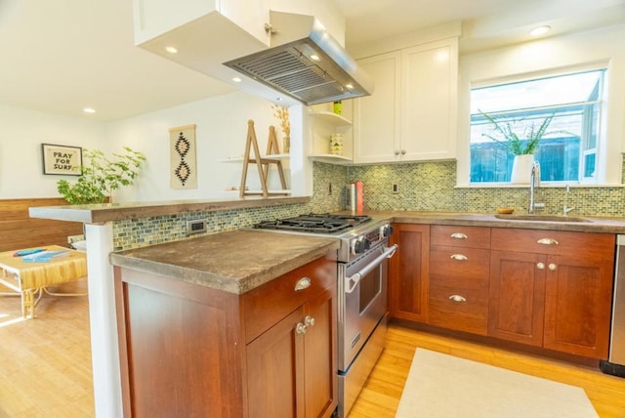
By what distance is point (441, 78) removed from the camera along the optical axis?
2.27m

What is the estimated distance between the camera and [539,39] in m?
2.27

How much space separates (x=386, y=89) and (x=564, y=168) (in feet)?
5.30

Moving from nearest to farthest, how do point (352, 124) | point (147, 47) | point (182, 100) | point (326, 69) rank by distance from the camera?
1. point (147, 47)
2. point (326, 69)
3. point (352, 124)
4. point (182, 100)

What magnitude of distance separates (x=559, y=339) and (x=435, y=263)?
2.75 feet

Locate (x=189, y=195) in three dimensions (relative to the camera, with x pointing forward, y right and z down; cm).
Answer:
(414, -181, -19)

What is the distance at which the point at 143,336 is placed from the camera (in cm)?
101

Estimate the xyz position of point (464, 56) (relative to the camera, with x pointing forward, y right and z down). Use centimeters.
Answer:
(255, 138, -139)

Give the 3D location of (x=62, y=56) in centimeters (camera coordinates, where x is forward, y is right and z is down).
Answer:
(257, -229, -140)

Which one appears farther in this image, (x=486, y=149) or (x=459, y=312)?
(x=486, y=149)

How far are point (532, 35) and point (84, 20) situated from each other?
3.41 metres

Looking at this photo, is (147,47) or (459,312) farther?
(459,312)

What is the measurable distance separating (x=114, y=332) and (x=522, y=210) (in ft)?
9.41

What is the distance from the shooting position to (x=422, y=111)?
2367mm

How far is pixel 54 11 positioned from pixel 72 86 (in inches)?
69.0

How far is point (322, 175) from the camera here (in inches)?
99.7

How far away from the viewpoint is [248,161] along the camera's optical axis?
2455 mm

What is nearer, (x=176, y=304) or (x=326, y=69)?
(x=176, y=304)

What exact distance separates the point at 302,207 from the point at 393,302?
1057 mm

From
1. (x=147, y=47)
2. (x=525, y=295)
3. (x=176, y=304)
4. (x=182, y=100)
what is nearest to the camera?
(x=176, y=304)

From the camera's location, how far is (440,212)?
2549mm

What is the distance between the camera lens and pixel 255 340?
2.70 feet

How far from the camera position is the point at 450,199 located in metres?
2.58
